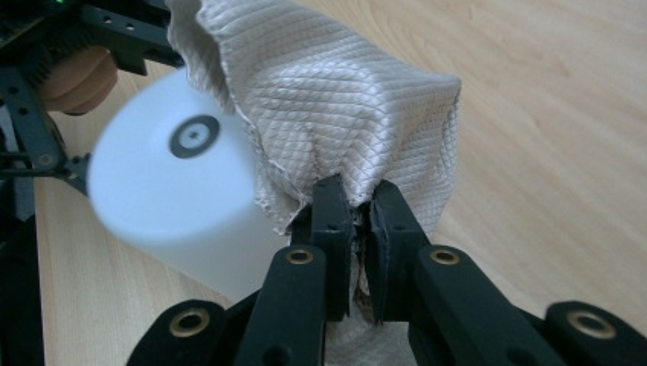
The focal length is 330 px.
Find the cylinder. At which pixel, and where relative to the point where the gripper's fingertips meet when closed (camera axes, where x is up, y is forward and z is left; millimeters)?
(179, 206), offset (1, -8, 54)

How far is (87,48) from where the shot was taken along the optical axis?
17.2cm

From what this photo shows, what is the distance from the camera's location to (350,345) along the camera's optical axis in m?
0.089

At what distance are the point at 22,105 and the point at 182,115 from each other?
8.0 cm

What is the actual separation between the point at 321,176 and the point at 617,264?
17.9 cm

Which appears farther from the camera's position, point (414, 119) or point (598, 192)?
point (598, 192)

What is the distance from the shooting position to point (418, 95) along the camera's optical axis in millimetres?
103

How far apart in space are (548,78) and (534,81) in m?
0.010

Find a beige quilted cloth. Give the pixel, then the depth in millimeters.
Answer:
(336, 107), 97 millimeters

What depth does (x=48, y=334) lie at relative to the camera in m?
0.218

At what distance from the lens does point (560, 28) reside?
0.881ft

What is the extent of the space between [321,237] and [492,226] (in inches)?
6.26

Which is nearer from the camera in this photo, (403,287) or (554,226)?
(403,287)

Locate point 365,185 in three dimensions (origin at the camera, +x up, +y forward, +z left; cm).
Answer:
(0.0, 9.8, -1.3)

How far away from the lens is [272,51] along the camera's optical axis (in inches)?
3.72

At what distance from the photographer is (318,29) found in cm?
9.8

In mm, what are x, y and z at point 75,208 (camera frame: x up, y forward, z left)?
(-20, 271, 204)

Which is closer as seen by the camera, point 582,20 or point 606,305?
point 606,305

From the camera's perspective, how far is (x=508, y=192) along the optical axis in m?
0.207
